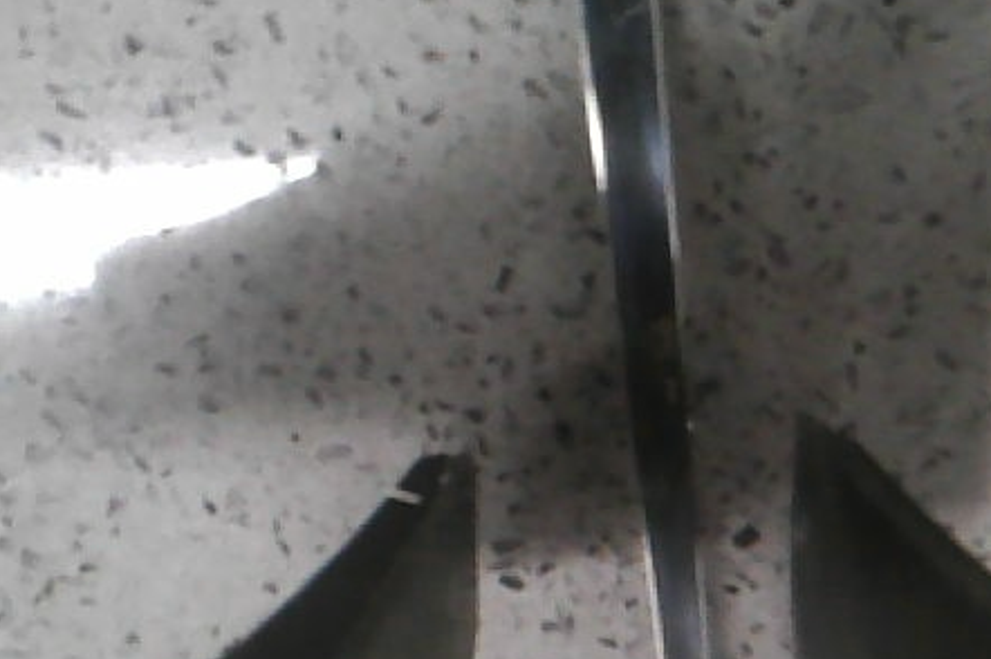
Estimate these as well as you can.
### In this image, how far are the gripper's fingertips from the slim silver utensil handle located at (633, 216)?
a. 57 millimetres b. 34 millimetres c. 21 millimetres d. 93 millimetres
b

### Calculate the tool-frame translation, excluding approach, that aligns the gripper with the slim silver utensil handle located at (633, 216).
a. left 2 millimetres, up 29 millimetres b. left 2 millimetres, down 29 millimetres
a

